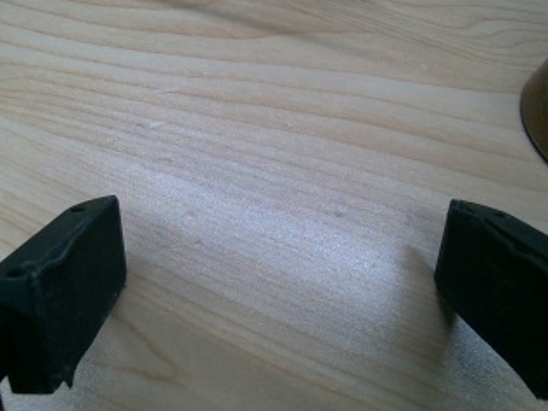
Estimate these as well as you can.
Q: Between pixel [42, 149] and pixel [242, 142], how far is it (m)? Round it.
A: Best guess: 0.06 metres.
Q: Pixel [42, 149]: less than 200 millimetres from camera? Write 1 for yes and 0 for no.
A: 1
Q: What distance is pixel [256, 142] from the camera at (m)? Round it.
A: 0.12 metres from the camera.
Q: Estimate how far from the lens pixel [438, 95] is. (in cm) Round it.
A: Its depth is about 13 centimetres.
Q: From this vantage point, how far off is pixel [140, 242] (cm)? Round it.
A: The depth is 10 centimetres.
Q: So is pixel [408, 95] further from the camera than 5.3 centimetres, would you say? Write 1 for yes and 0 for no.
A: 1
